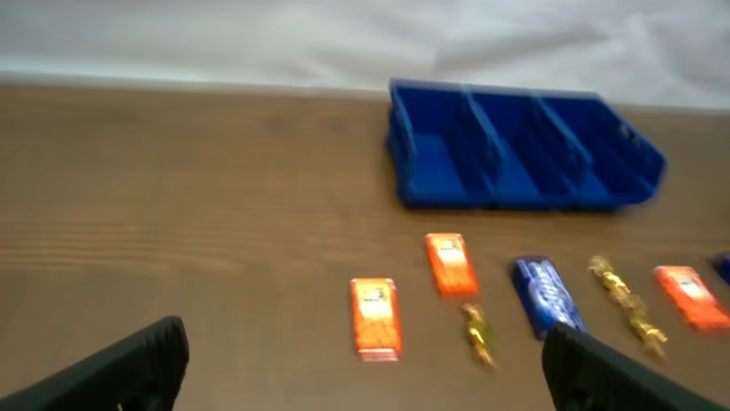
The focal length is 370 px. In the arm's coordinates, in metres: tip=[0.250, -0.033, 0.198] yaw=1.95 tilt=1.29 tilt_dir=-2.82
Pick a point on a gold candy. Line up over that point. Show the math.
Gold candy: pixel (653, 337)
Spot straight below the gripper: below the image
Error right in the image: about 0.291 m
Error up in the image: about 0.131 m
Image right, in the arm's axes = (cos(yaw), sin(yaw)) = (cos(1.95), sin(1.95)) = (-0.370, 0.929)
Image up, in the arm's axes = (-sin(yaw), cos(yaw)) = (-0.929, -0.370)
Move = error right * image right + error up * image up = 0.291 * (-0.370, 0.929) + 0.131 * (-0.929, -0.370) = (-0.229, 0.222) m
Goal = tip + move = (0.250, -0.033) + (-0.229, 0.222) = (0.021, 0.189) m
Length of the move = sqrt((-0.229)^2 + 0.222^2) = 0.319 m
Lined up before the move (within 0.02 m)? 0.319 >= 0.02, so no
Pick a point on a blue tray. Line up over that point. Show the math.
Blue tray: pixel (495, 147)
Spot straight below the gripper: below the image
Error right in the image: about 0.148 m
Error up in the image: about 0.291 m
Image right, in the arm's axes = (cos(yaw), sin(yaw)) = (cos(1.95), sin(1.95)) = (-0.370, 0.929)
Image up, in the arm's axes = (-sin(yaw), cos(yaw)) = (-0.929, -0.370)
Move = error right * image right + error up * image up = 0.148 * (-0.370, 0.929) + 0.291 * (-0.929, -0.370) = (-0.325, 0.030) m
Goal = tip + move = (0.250, -0.033) + (-0.325, 0.030) = (-0.075, -0.003) m
Length of the move = sqrt((-0.325)^2 + 0.030^2) = 0.326 m
Lined up before the move (within 0.02 m)? 0.326 >= 0.02, so no
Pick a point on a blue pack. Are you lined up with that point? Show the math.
Blue pack: pixel (545, 298)
Spot straight below the gripper: below the image
Error right in the image: about 0.186 m
Error up in the image: about 0.148 m
Image right, in the arm's axes = (cos(yaw), sin(yaw)) = (cos(1.95), sin(1.95)) = (-0.370, 0.929)
Image up, in the arm's axes = (-sin(yaw), cos(yaw)) = (-0.929, -0.370)
Move = error right * image right + error up * image up = 0.186 * (-0.370, 0.929) + 0.148 * (-0.929, -0.370) = (-0.206, 0.118) m
Goal = tip + move = (0.250, -0.033) + (-0.206, 0.118) = (0.044, 0.085) m
Length of the move = sqrt((-0.206)^2 + 0.118^2) = 0.237 m
Lined up (within 0.02 m)? 0.237 >= 0.02, so no
